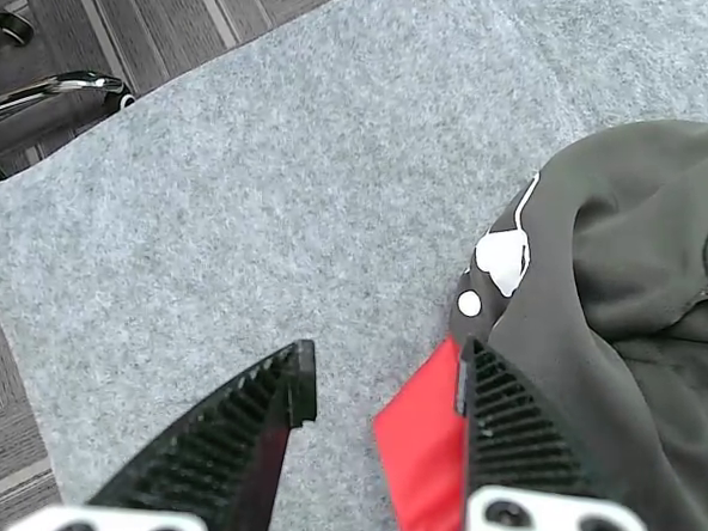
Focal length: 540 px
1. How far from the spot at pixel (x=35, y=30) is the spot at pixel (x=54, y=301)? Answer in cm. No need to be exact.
roughly 120 centimeters
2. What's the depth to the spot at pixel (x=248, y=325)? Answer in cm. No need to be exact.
Somewhere near 27 centimeters.
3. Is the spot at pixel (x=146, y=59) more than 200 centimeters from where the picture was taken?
No
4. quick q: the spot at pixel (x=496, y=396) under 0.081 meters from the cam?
No
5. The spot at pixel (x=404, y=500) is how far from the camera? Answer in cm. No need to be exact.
The depth is 21 centimeters.
